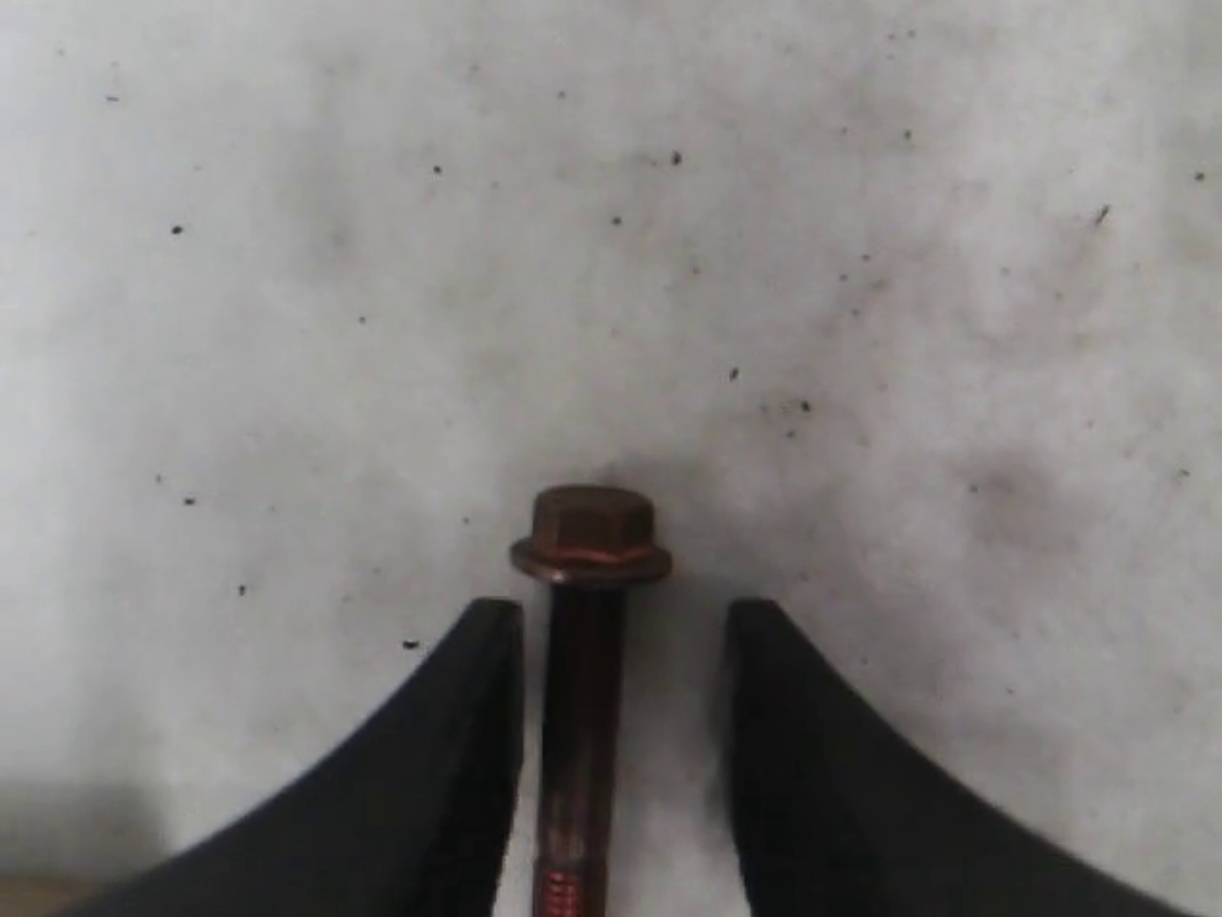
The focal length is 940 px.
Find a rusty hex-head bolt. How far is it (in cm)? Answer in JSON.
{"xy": [583, 669], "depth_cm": 11.6}
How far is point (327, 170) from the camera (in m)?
0.131
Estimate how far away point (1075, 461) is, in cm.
11.4
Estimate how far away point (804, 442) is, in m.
0.120
